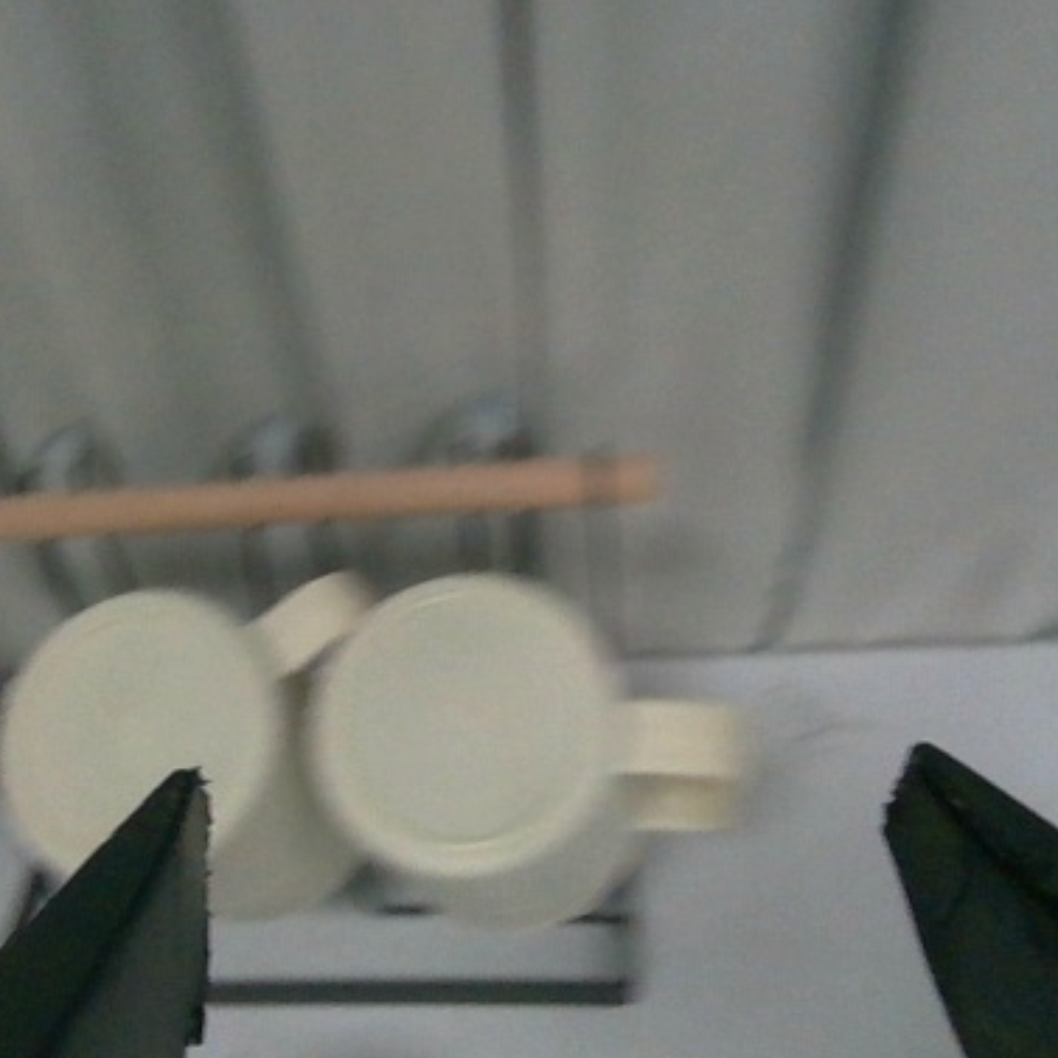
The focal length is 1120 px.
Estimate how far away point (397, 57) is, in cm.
27.5
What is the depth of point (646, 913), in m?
0.375
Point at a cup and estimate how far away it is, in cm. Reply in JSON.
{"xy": [481, 756], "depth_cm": 25.4}
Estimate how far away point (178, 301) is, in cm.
34.0
